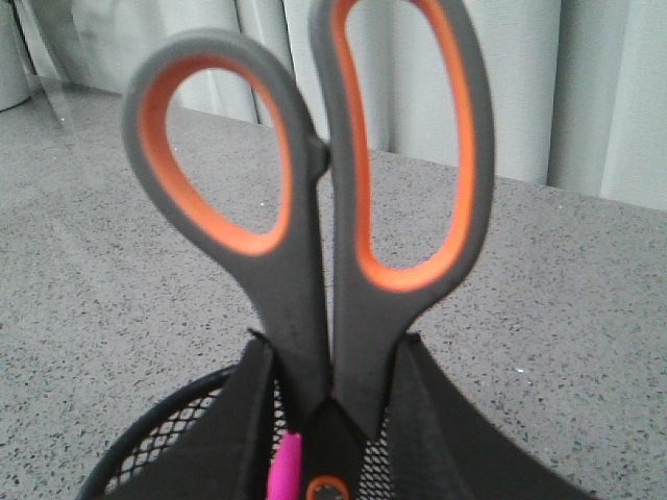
- What's the distance between the spot at pixel (565, 250) and the spot at pixel (180, 216)?
A: 444 mm
B: 294 mm
- B
- depth of the spot at pixel (550, 84)
A: 646 mm
B: 246 mm
C: 399 mm
- C
- Assess if the spot at pixel (565, 250) is at a larger distance from the camera than the spot at pixel (566, 464).
A: No
B: Yes
- B
- Depth to the spot at pixel (307, 373), please.
A: 188 mm
B: 113 mm
- B
- Give me the range from the camera to the spot at pixel (21, 39).
A: 2881 mm
B: 1568 mm
C: 853 mm
- C
